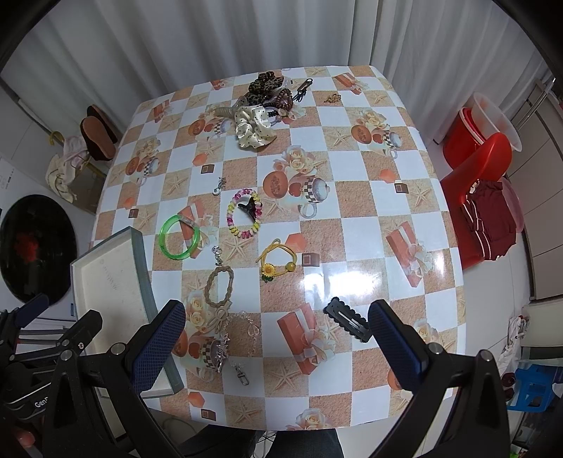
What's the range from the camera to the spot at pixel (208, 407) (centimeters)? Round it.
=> 26 centimeters
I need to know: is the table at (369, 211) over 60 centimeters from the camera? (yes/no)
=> no
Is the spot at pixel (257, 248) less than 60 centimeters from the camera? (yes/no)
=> yes
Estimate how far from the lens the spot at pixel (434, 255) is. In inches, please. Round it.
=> 11 inches
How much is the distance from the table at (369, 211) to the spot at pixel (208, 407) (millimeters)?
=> 406 millimeters
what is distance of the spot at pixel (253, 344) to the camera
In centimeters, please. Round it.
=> 28 centimeters
